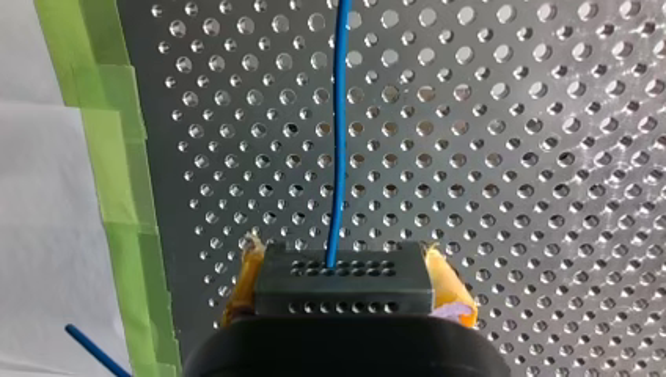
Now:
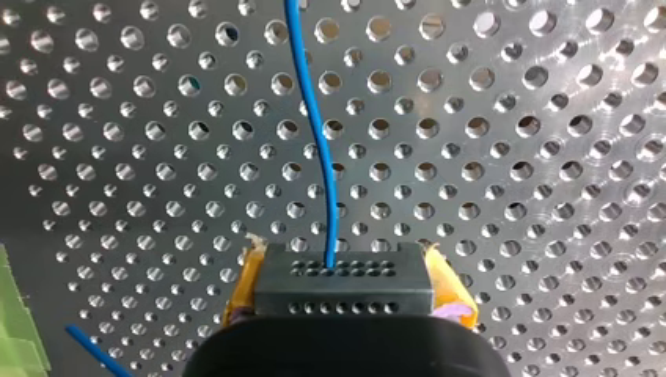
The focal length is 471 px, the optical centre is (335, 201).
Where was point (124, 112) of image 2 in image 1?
[279, 205]
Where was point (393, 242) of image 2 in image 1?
hidden
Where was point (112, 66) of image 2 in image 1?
[276, 177]
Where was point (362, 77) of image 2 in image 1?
[444, 188]
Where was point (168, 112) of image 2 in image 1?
[309, 206]
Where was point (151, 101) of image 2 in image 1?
[299, 199]
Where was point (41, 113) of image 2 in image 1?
[220, 205]
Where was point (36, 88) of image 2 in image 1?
[221, 189]
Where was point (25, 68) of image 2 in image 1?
[215, 176]
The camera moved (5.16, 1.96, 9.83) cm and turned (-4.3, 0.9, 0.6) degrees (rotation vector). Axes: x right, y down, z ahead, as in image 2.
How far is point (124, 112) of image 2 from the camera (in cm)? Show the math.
Match in image 1: (279, 205)
Lens distortion: small
Corrected for the turn = (279, 205) rotated by (4.3, -0.9, -0.6) degrees = (271, 170)
Parallax in x = 271 - 124 = 147 px
Pixels from centre = 271 - 335 = -64 px
Depth = (focal length · move right - pixels from centre · move ahead) / parallax = (471 · 5.16 - (-64) · 9.83) / 147 = (2430.36 - (-629.12)) / 147 = 3059.48 / 147 = 20.8 cm
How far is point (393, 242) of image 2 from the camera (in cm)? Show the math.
Match in image 1: hidden, so can't triangulate
Depth ≈ 22.9 cm
